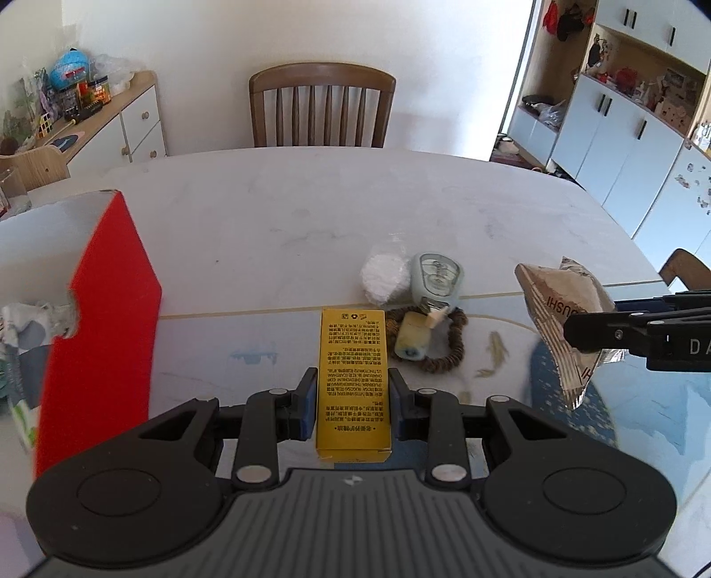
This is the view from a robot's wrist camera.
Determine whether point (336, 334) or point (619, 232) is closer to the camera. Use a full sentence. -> Of point (336, 334) and point (619, 232), nearest the camera position is point (336, 334).
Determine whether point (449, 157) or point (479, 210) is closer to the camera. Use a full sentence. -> Of point (449, 157) and point (479, 210), nearest the camera position is point (479, 210).
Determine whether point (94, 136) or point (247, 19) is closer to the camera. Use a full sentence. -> Of point (94, 136) and point (247, 19), nearest the camera position is point (94, 136).
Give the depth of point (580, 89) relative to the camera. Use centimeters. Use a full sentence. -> From the viewpoint of this photo, point (580, 89) is 161.6 cm away.
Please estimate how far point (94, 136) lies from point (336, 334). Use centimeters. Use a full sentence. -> distance from point (94, 136) to point (336, 334) is roughly 72.8 cm
